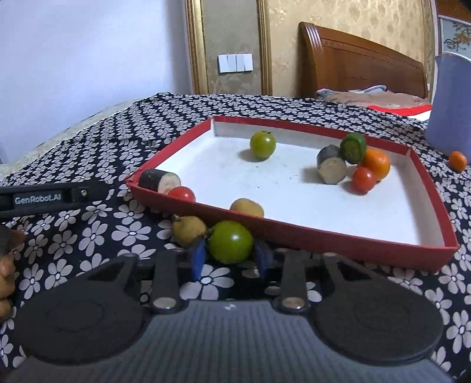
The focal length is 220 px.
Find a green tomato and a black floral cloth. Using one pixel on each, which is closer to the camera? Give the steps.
Green tomato: at (263, 145), depth ≈ 27.2 cm
Black floral cloth: at (97, 227), depth ≈ 19.0 cm
Depths: 19.0 < 27.2
Answer: black floral cloth
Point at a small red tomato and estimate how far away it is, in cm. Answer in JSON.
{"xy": [363, 180], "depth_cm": 20.3}
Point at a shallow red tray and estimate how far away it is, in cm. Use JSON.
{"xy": [324, 236], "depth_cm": 13.9}
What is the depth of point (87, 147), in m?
0.401
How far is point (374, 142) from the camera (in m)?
0.254
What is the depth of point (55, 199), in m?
0.124
